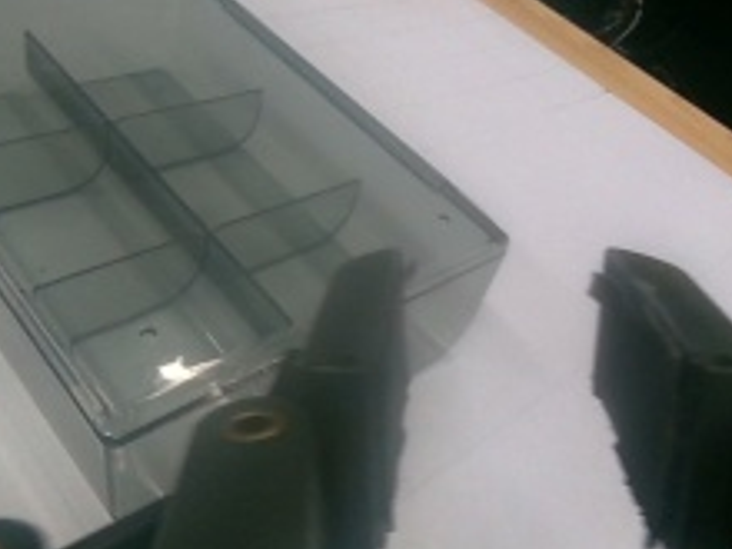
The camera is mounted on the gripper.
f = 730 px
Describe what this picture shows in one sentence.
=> A dark two-fingered gripper is over a white surface next to a clear, grey-tinted plastic box with dividers inside.
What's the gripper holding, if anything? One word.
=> Nothing
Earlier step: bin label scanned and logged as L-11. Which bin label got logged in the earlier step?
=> The logged bin label was L-11.
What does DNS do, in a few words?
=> Translates domain names to IP addresses
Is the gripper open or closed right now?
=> It's open
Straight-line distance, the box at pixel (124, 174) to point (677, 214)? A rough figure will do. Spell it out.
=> two hundred forty-one millimetres
